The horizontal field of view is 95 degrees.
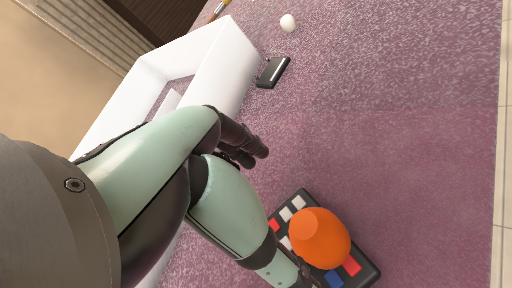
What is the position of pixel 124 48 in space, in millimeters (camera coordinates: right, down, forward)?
(-1269, -921, 2292)

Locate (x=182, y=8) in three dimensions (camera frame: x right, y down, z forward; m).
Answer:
(-0.768, -1.416, 2.483)

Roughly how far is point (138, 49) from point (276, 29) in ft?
7.45

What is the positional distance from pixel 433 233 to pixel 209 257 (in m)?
0.29

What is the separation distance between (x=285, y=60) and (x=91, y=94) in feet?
8.02

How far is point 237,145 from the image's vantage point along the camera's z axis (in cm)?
18.0

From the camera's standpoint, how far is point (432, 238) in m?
0.22

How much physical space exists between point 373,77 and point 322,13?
0.24m

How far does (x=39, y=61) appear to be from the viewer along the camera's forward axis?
1996mm

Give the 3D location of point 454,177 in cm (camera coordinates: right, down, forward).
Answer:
(19.7, 3.3, 23.6)

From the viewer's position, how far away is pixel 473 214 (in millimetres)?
215

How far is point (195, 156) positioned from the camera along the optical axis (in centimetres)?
9.3

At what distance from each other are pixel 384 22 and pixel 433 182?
284 millimetres

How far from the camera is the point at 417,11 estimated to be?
14.34 inches

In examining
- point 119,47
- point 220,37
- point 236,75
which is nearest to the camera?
point 220,37

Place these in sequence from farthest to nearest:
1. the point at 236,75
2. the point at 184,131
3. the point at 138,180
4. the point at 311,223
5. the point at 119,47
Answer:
1. the point at 119,47
2. the point at 236,75
3. the point at 311,223
4. the point at 184,131
5. the point at 138,180

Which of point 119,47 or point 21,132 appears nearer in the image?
point 21,132

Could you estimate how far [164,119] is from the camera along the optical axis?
100mm

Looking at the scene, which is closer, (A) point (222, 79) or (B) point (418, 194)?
(B) point (418, 194)

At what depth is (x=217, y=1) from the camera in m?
1.02

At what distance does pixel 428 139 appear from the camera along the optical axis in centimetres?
26.7

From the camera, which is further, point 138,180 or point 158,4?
point 158,4

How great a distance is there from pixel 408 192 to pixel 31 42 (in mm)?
2778
